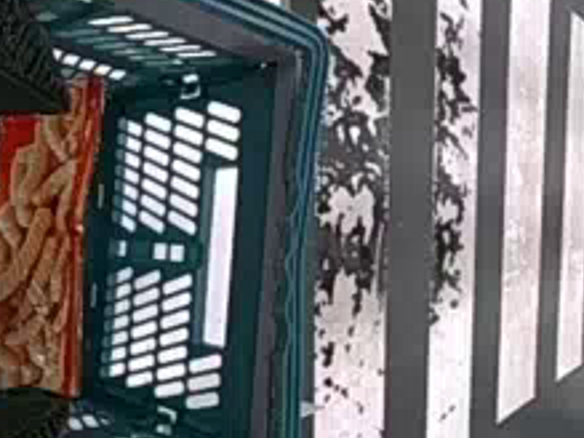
**Question:** Estimate how far from the lens the green crate @ (284, 260) is. Round it.
**Answer:** 1 foot

**Question:** Is it more than 6.6 feet from the camera to the spot at pixel (505, 257)?
**Answer:** Yes

**Question:** From where this photo was taken, how far away is the spot at pixel (441, 182)? Round it.
**Answer:** 8 feet

**Question:** distance from camera to the spot at pixel (420, 161)? Round it.
**Answer:** 7 feet

